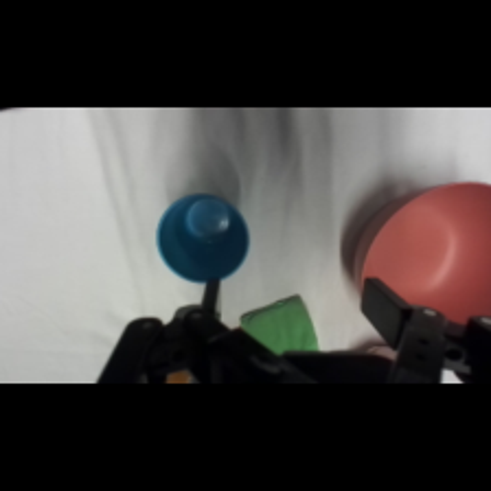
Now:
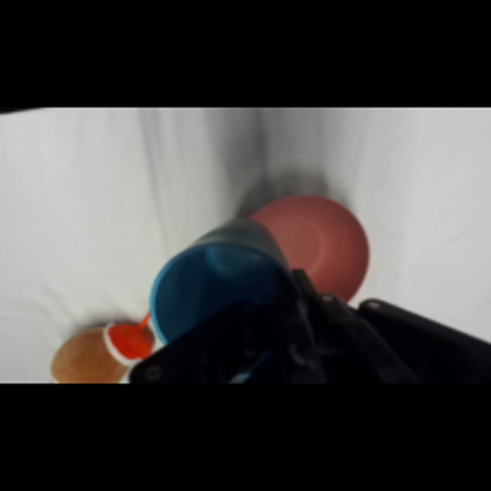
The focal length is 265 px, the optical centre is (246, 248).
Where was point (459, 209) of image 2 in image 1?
out of view
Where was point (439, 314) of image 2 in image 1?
out of view
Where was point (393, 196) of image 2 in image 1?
out of view
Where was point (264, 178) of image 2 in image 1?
[384, 170]
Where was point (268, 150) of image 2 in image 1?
[392, 135]
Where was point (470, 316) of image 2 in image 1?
out of view
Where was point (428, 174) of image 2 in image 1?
out of view
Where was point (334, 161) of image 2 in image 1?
[471, 144]
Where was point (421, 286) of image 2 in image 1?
out of view
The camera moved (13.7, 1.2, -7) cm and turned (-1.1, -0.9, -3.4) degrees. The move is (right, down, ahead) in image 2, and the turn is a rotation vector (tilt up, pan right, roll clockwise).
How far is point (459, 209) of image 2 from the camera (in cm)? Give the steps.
Same point in image 1: out of view, so can't triangulate
Depth: about 37.1 cm
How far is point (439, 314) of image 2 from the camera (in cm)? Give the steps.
Same point in image 1: out of view, so can't triangulate
Depth: about 42.4 cm
